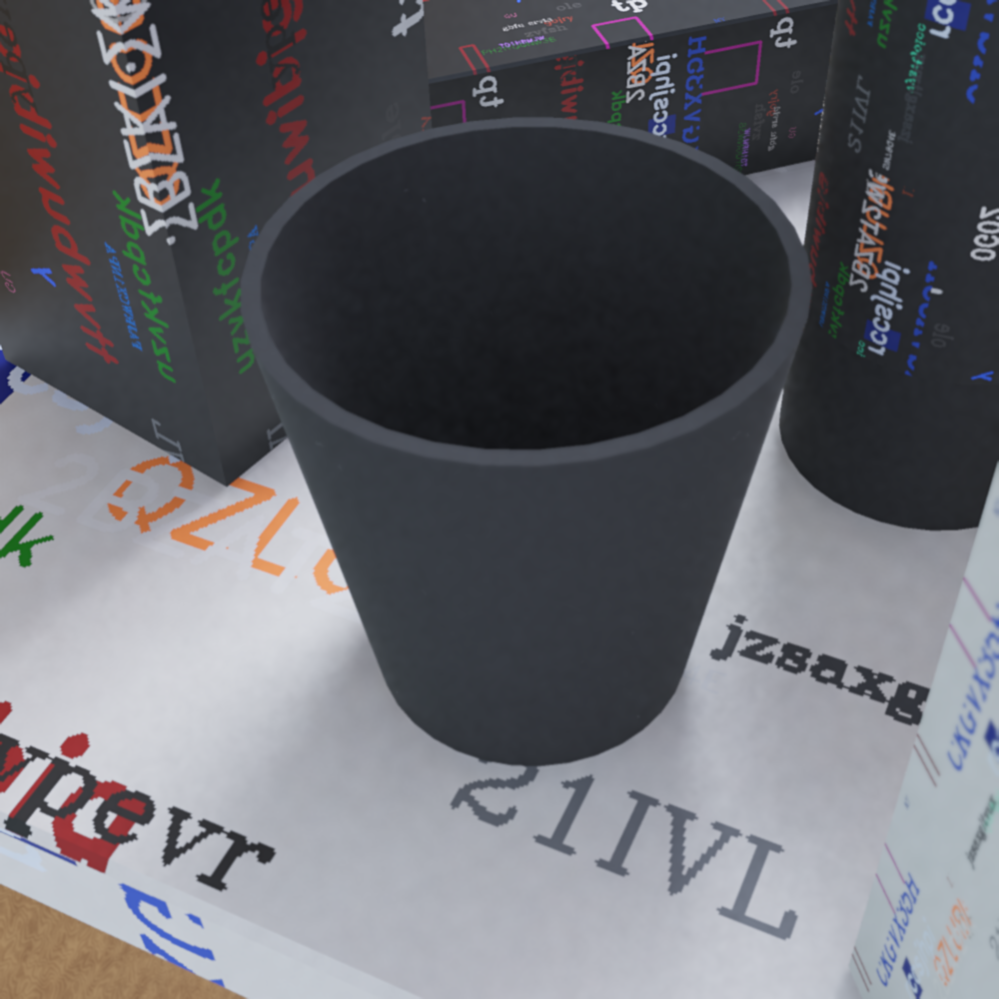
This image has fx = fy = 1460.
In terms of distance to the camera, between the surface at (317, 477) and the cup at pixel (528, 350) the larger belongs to the cup at pixel (528, 350).
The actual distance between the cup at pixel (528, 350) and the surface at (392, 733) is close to 7.6 cm.
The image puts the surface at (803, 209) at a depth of 38.2 cm.
